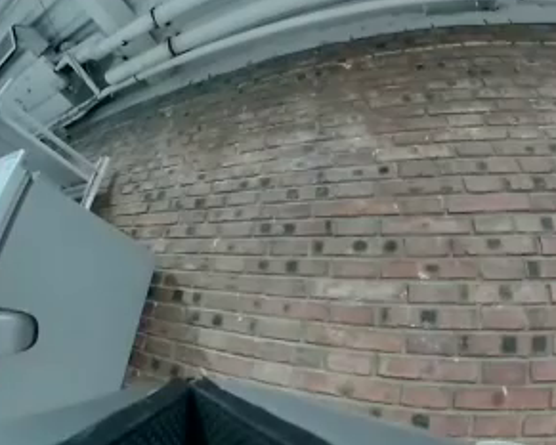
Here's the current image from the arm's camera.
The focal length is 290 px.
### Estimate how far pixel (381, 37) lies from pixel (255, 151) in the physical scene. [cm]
75.5 centimetres

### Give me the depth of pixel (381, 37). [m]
1.146 metres

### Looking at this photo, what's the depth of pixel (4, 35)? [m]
1.077 metres

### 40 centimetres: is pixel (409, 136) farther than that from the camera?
Yes

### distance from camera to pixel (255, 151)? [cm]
105.2 centimetres

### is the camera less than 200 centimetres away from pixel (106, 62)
Yes

